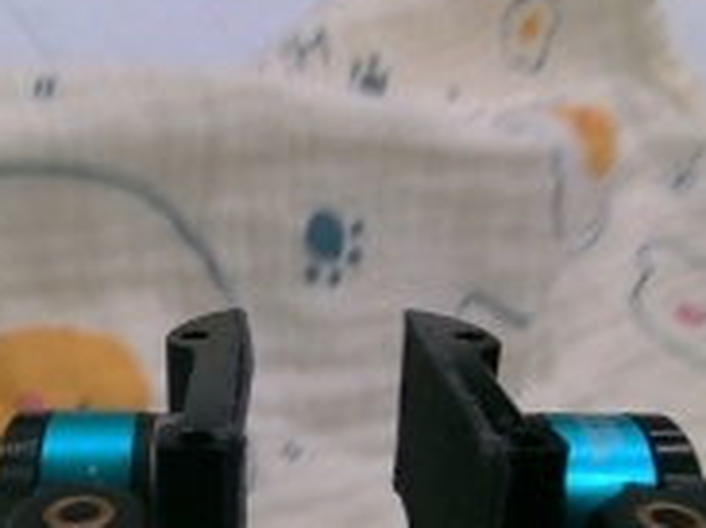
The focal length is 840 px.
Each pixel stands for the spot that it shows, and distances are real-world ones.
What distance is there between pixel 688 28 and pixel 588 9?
0.10 m

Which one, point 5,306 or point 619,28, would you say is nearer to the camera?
point 5,306

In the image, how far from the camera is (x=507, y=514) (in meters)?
0.07

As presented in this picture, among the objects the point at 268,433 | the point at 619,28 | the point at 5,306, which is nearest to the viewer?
the point at 5,306

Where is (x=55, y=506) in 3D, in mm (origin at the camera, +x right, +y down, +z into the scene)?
(-25, 20, 66)

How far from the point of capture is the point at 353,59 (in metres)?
0.24

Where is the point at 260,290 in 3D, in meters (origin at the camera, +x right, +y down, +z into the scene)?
(-0.020, 0.006, 0.176)

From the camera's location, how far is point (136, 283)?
16.1cm

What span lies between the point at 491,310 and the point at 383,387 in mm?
39

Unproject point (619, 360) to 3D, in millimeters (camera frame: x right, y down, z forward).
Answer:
(69, 26, 230)

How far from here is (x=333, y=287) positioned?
7.27 inches

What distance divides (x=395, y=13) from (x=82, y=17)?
91mm

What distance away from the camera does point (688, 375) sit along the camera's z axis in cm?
23.5

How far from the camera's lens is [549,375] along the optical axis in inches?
8.52

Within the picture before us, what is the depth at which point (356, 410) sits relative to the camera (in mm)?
182

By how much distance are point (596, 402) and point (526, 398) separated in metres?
0.02

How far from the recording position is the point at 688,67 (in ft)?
1.14

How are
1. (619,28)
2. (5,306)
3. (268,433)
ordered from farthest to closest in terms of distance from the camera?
1. (619,28)
2. (268,433)
3. (5,306)

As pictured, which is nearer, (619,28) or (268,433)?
(268,433)

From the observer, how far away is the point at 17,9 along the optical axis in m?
0.24

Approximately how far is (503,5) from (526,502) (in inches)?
8.91
